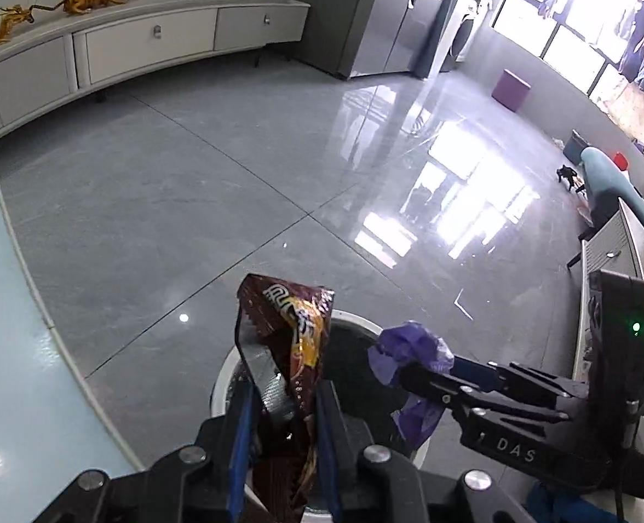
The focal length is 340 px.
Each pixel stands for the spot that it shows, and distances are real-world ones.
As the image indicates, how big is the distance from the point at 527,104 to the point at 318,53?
2648mm

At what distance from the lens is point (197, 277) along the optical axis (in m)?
0.686

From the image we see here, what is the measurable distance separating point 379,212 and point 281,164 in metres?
0.332

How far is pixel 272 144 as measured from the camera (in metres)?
1.073

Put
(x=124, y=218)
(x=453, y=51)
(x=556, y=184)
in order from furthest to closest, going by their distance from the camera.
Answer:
(x=453, y=51)
(x=556, y=184)
(x=124, y=218)

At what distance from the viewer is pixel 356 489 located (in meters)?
0.066

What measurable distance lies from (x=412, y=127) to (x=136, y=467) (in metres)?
1.667

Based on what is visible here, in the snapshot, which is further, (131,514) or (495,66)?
(495,66)

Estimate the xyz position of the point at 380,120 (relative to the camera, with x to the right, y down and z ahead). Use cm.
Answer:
(27.8, -64.8, 144.0)

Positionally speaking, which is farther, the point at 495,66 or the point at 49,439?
the point at 495,66

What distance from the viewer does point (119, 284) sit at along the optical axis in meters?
0.619

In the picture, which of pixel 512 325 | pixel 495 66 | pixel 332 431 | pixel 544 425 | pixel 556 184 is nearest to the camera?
pixel 332 431

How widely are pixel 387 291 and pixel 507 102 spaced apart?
3.221 meters

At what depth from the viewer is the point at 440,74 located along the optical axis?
2.635 metres

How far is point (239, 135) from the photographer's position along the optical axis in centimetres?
106.3

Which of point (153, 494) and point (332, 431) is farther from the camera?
point (332, 431)

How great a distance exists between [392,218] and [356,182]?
0.550 feet

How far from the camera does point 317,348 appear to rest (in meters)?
0.119

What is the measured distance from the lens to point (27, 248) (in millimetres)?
591

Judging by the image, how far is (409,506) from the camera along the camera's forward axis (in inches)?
2.17

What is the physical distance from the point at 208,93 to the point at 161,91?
208 mm

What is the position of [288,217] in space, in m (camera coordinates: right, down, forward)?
(-0.086, -0.116, 0.873)

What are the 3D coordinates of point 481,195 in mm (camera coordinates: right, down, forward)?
(684, -296, 1308)
